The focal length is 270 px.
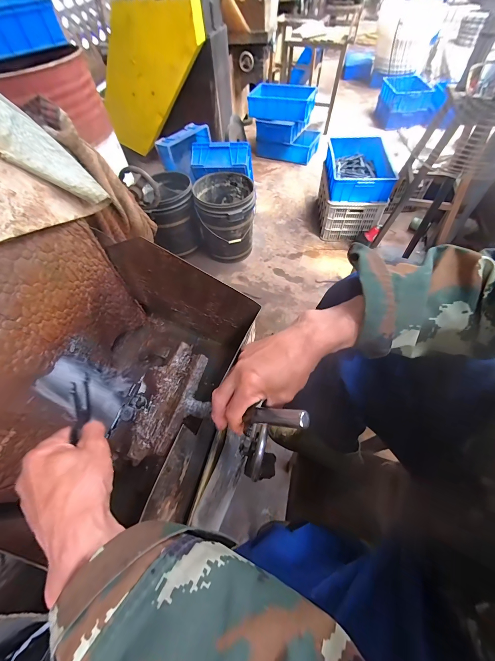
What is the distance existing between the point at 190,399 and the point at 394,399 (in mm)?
285

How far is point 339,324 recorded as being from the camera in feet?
0.970

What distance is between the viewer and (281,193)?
2.421 metres

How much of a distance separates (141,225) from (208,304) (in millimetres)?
296

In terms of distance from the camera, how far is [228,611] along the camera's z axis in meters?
0.169

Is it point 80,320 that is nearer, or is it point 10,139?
point 10,139

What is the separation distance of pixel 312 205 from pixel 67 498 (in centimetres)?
249.7

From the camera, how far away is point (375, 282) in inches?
11.09

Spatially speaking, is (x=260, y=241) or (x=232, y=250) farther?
(x=260, y=241)

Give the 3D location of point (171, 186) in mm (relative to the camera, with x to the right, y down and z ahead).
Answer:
(-535, -1019, 1862)

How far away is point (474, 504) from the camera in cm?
27.1

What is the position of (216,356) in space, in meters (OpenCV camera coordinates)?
(-0.070, 0.057, 0.607)

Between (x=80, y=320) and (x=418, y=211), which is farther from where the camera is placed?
(x=418, y=211)

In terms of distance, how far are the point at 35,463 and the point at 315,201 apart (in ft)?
8.276

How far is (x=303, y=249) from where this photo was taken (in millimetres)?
1949

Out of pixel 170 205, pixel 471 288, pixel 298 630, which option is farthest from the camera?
pixel 170 205

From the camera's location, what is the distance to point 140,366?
569 mm

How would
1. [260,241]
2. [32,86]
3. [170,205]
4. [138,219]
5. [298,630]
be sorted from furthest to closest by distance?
[260,241], [170,205], [32,86], [138,219], [298,630]

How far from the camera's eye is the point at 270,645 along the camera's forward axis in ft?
0.522

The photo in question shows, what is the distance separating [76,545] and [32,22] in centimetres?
216.4

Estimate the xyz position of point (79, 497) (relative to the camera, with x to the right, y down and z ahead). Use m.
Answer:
(-0.133, 0.131, 0.210)

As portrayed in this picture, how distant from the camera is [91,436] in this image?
0.881ft

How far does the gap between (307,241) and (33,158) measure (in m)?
1.848
